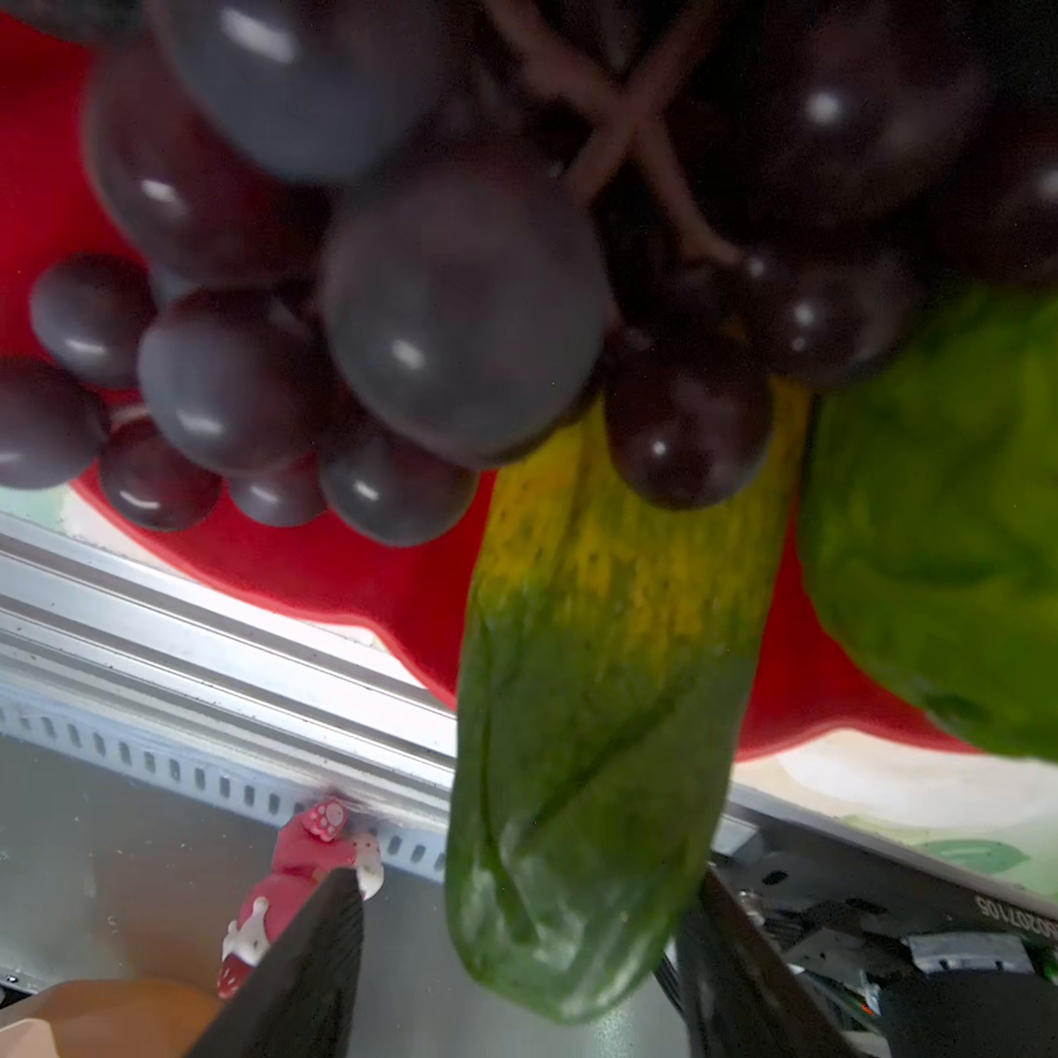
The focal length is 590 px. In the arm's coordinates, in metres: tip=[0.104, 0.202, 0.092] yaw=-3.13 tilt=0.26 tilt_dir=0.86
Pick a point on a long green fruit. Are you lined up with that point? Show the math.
Long green fruit: at (595, 733)
Where the gripper would land: (523, 889)
Offset right in the picture ≈ 0.008 m
Offset up in the picture ≈ 0.033 m
Picture right, in the arm's axes = (cos(yaw), sin(yaw)) = (cos(-3.13), sin(-3.13)) = (-1.000, -0.012)
Picture up, in the arm's axes = (-sin(yaw), cos(yaw)) = (0.012, -1.000)
Move = offset right × picture right + offset up × picture up = 0.008 × (-1.000, -0.012) + 0.033 × (0.012, -1.000) = (-0.008, -0.033) m
New position = tip + move = (0.104, 0.202) + (-0.008, -0.033) = (0.096, 0.169) m
Length of the move = √((-0.008)² + (-0.033)²) = 0.034 m
Lined up (within 0.02 m)? 0.034 ≥ 0.02, so no
